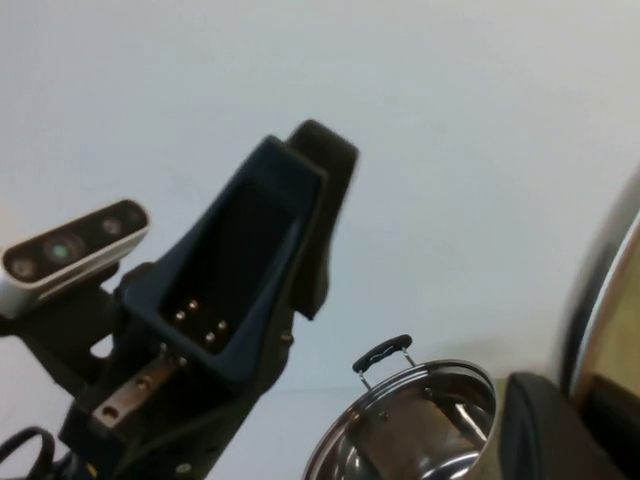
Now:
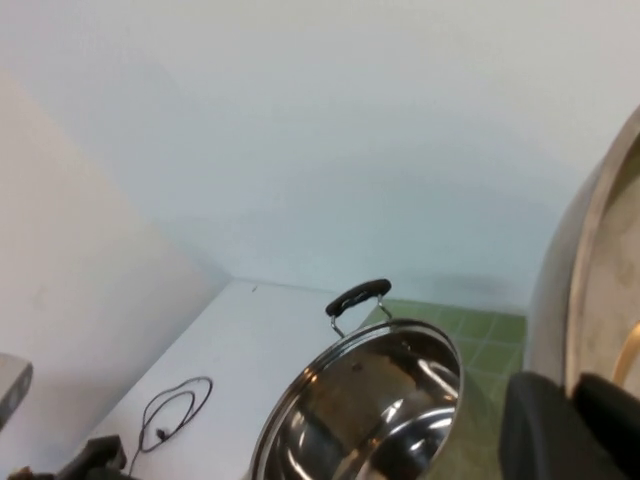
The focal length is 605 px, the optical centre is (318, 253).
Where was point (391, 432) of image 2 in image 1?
[431, 472]
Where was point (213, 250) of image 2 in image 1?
hidden
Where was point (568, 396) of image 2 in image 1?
on the gripper
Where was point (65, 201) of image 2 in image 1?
hidden
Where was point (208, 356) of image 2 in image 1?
hidden
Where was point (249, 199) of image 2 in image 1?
hidden
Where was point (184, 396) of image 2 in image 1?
out of view
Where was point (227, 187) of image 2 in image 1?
hidden
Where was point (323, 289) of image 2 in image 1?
[330, 379]
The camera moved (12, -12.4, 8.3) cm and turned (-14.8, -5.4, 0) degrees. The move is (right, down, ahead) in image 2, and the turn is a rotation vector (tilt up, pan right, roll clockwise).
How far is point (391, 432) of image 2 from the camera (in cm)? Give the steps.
Same point in image 1: (431, 472)
Lens distortion: small
Corrected for the turn = (431, 472) rotated by (14.8, 5.4, 0) degrees = (483, 310)
Disparity in y = 310 − 432 = -122 px
Pixels from centre = 310 − 253 = 57 px
Depth = (focal length × move down − pixels from centre × move ahead) / disparity = (605 × (-12.4) − 57 × 8.3) / (-122) = (-7502 − 473.1) / (-122) = -7975.1 / (-122) = 65.4 cm
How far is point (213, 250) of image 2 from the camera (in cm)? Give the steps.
Same point in image 1: hidden, so can't triangulate
Estimated depth ≈ 130.0 cm
